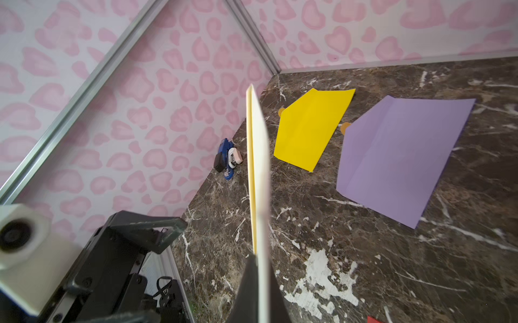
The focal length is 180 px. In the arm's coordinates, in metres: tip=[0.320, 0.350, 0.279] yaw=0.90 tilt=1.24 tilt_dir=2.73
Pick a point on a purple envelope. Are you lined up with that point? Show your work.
Purple envelope: at (400, 140)
Spot straight below the gripper: (366, 304)
Offset right in the picture ≈ 0.136 m
Offset up in the picture ≈ 0.221 m
Picture right, in the arm's axes = (cos(yaw), sin(yaw)) = (cos(0.90), sin(0.90)) = (0.622, 0.783)
Picture up, in the arm's axes = (-sin(yaw), cos(yaw)) = (-0.783, 0.622)
Move = offset right × picture right + offset up × picture up = 0.136 × (0.622, 0.783) + 0.221 × (-0.783, 0.622) = (-0.088, 0.244) m
Target = tip + move = (0.320, 0.350) + (-0.088, 0.244) = (0.232, 0.594) m
Length of the move = √((-0.088)² + 0.244²) = 0.259 m
Lined up (within 0.02 m)? 0.259 ≥ 0.02, so no
